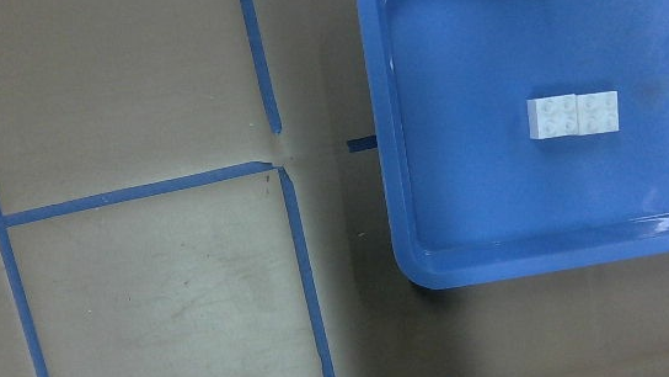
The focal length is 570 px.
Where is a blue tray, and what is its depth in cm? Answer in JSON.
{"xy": [485, 22], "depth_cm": 46.5}
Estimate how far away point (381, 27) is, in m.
0.443
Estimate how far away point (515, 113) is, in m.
0.475
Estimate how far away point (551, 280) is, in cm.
49.4
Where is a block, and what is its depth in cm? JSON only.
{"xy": [551, 115], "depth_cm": 45.6}
